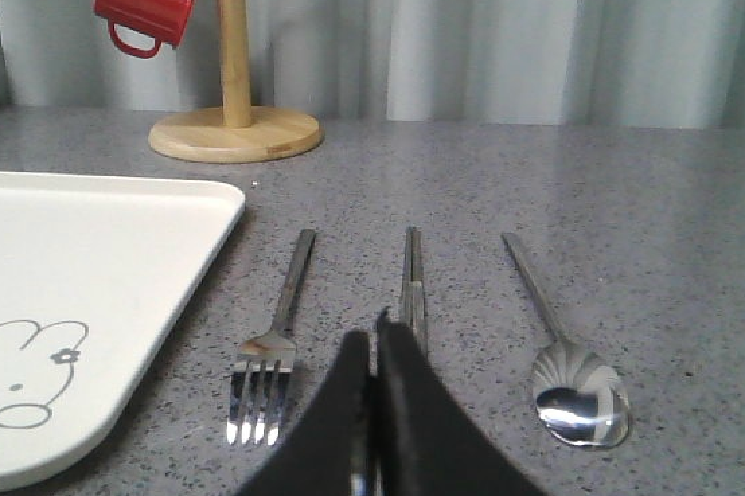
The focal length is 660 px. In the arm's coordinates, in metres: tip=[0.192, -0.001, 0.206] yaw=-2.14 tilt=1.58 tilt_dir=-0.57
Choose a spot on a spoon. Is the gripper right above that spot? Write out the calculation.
Spoon: at (580, 393)
Spot straight below the gripper: below the image
Error right in the image ≈ 0.082 m
Error up in the image ≈ 0.122 m
Image right, in the arm's axes = (cos(yaw), sin(yaw)) = (cos(-2.14), sin(-2.14)) = (-0.539, -0.842)
Image up, in the arm's axes = (-sin(yaw), cos(yaw)) = (0.842, -0.539)
Move = error right * image right + error up * image up = 0.082 * (-0.539, -0.842) + 0.122 * (0.842, -0.539) = (0.059, -0.135) m
Goal = tip + move = (0.192, -0.001) + (0.059, -0.135) = (0.251, -0.136) m
Distance to move = sqrt(0.059^2 + (-0.135)^2) = 0.147 m
Lined up (within 0.02 m)? 0.147 >= 0.02, so no
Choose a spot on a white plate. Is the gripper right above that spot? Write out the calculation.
White plate: at (69, 272)
Spot straight below the gripper: below the image
Error right in the image ≈ -0.160 m
Error up in the image ≈ 0.219 m
Image right, in the arm's axes = (cos(yaw), sin(yaw)) = (cos(-2.14), sin(-2.14)) = (-0.539, -0.842)
Image up, in the arm's axes = (-sin(yaw), cos(yaw)) = (0.842, -0.539)
Move = error right * image right + error up * image up = -0.160 * (-0.539, -0.842) + 0.219 * (0.842, -0.539) = (0.271, 0.017) m
Goal = tip + move = (0.192, -0.001) + (0.271, 0.017) = (0.463, 0.016) m
Distance to move = sqrt(0.271^2 + 0.017^2) = 0.272 m
Lined up (within 0.02 m)? 0.272 >= 0.02, so no
